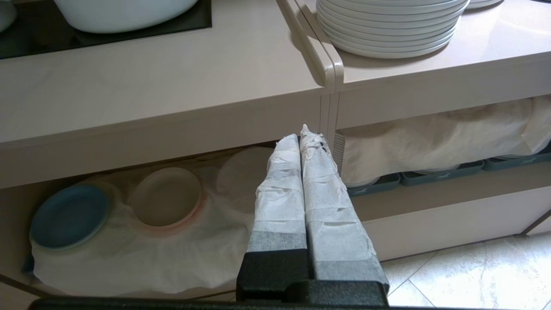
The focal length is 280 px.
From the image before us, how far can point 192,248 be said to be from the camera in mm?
741

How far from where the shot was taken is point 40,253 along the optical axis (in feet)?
2.361

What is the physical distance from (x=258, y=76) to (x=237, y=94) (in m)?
0.055

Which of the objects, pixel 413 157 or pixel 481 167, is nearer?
pixel 413 157

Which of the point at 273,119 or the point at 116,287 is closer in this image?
the point at 273,119

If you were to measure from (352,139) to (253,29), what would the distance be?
0.341m

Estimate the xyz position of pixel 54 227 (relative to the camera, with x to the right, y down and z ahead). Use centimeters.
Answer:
(-61.6, 20.4, 75.8)

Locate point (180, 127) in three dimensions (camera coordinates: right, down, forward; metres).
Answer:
(-0.146, -0.042, 0.419)

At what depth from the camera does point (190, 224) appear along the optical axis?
0.747m

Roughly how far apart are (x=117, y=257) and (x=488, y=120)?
3.405 feet

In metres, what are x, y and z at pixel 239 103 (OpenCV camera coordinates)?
(-0.054, -0.075, 0.405)

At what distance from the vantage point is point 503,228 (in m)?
1.050

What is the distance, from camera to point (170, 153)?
1.501 feet

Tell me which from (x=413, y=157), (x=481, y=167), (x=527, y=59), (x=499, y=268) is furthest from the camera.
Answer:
(x=499, y=268)

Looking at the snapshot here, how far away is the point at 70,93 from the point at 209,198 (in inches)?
16.95

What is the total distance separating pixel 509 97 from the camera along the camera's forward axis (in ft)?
1.658

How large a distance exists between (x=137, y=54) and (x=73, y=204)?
0.545 meters

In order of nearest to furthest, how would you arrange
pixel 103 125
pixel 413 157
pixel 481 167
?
1. pixel 103 125
2. pixel 413 157
3. pixel 481 167

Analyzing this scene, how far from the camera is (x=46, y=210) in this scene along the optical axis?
2.558 feet

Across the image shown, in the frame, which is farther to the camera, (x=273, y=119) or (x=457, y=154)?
(x=457, y=154)

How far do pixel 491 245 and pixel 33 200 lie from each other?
1622 millimetres

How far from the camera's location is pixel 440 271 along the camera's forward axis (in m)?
1.051

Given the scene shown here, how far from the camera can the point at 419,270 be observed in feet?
3.465
